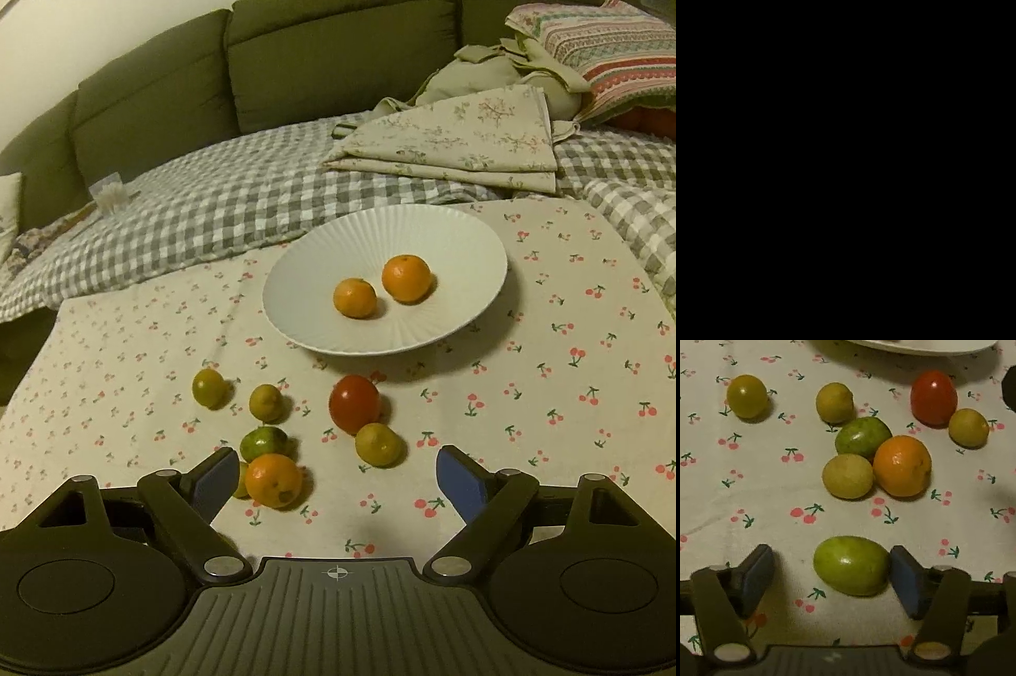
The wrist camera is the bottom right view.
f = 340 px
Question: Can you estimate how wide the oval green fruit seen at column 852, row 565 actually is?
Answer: 35 mm

